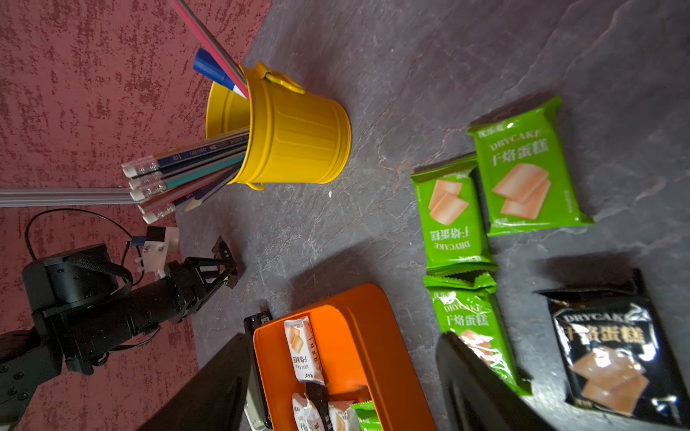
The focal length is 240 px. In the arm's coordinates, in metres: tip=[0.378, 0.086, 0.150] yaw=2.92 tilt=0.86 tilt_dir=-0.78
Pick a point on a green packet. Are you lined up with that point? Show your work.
Green packet: pixel (523, 169)
Spot straight below the gripper: (456, 277)
Error right in the image ≈ 0.039 m
Error up in the image ≈ 0.073 m
Image right, in the arm's axes = (cos(yaw), sin(yaw)) = (cos(2.92), sin(2.92)) = (-0.976, 0.220)
Image up, in the arm's axes = (-sin(yaw), cos(yaw)) = (-0.220, -0.976)
Move = error right × image right + error up × image up = 0.039 × (-0.976, 0.220) + 0.073 × (-0.220, -0.976) = (-0.054, -0.063) m
New position = tip + move = (0.378, 0.086) + (-0.054, -0.063) = (0.324, 0.023) m
Distance to move = √((-0.054)² + (-0.063)²) = 0.083 m
Lined up (within 0.02 m)? 0.083 ≥ 0.02, so no
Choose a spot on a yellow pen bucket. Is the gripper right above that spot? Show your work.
Yellow pen bucket: pixel (300, 133)
Spot straight below the gripper: (456, 277)
Error right in the image ≈ -0.114 m
Error up in the image ≈ 0.109 m
Image right, in the arm's axes = (cos(yaw), sin(yaw)) = (cos(2.92), sin(2.92)) = (-0.976, 0.220)
Image up, in the arm's axes = (-sin(yaw), cos(yaw)) = (-0.220, -0.976)
Move = error right × image right + error up × image up = -0.114 × (-0.976, 0.220) + 0.109 × (-0.220, -0.976) = (0.087, -0.131) m
New position = tip + move = (0.378, 0.086) + (0.087, -0.131) = (0.465, -0.045) m
Distance to move = √(0.087² + (-0.131)²) = 0.157 m
Lined up (within 0.02 m)? 0.157 ≥ 0.02, so no
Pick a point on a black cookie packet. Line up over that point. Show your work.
Black cookie packet: pixel (619, 361)
Spot straight below the gripper: (456, 277)
Error right in the image ≈ 0.082 m
Error up in the image ≈ -0.024 m
Image right, in the arm's axes = (cos(yaw), sin(yaw)) = (cos(2.92), sin(2.92)) = (-0.976, 0.220)
Image up, in the arm's axes = (-sin(yaw), cos(yaw)) = (-0.220, -0.976)
Move = error right × image right + error up × image up = 0.082 × (-0.976, 0.220) + (-0.024) × (-0.220, -0.976) = (-0.075, 0.041) m
New position = tip + move = (0.378, 0.086) + (-0.075, 0.041) = (0.303, 0.127) m
Distance to move = √((-0.075)² + 0.041²) = 0.085 m
Lined up to begin with (within 0.02 m)? 0.085 ≥ 0.02, so no
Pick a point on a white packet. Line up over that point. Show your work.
White packet: pixel (298, 328)
Spot straight below the gripper: (456, 277)
Error right in the image ≈ -0.191 m
Error up in the image ≈ -0.103 m
Image right, in the arm's axes = (cos(yaw), sin(yaw)) = (cos(2.92), sin(2.92)) = (-0.976, 0.220)
Image up, in the arm's axes = (-sin(yaw), cos(yaw)) = (-0.220, -0.976)
Move = error right × image right + error up × image up = -0.191 × (-0.976, 0.220) + (-0.103) × (-0.220, -0.976) = (0.209, 0.059) m
New position = tip + move = (0.378, 0.086) + (0.209, 0.059) = (0.587, 0.145) m
Distance to move = √(0.209² + 0.059²) = 0.217 m
Lined up to begin with (within 0.02 m)? 0.217 ≥ 0.02, so no
